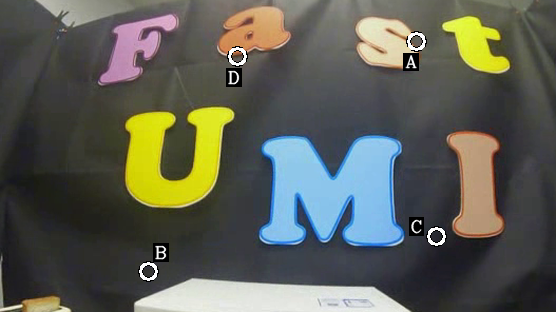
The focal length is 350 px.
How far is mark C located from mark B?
70.8cm.
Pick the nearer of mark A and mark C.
Mark C.
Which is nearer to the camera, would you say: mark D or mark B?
Mark B.
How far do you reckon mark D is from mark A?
53.6cm.
